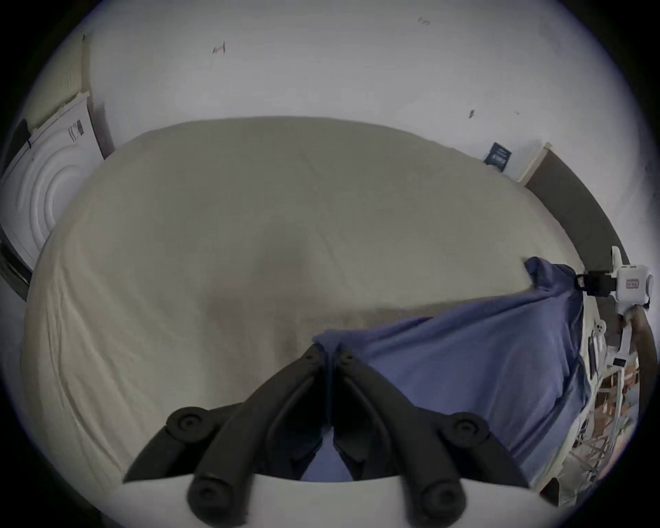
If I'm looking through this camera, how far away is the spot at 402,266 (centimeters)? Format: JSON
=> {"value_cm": 22.1}
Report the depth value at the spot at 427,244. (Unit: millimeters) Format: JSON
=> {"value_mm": 248}
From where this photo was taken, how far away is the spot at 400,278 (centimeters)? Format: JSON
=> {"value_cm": 21.1}
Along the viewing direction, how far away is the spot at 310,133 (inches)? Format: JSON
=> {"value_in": 16.4}
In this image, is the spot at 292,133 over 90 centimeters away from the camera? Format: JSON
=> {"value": false}
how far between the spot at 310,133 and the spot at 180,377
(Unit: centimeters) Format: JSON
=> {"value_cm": 52.9}
